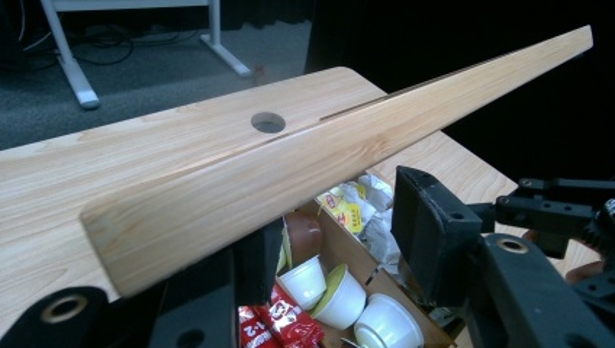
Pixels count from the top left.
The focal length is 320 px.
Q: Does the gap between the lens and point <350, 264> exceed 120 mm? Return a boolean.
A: True
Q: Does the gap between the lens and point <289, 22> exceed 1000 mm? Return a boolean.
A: True
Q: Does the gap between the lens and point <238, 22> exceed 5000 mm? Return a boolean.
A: False
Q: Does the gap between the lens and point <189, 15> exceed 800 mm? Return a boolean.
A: True
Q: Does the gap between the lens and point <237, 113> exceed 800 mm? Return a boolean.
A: False
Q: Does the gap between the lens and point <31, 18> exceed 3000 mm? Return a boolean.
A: False
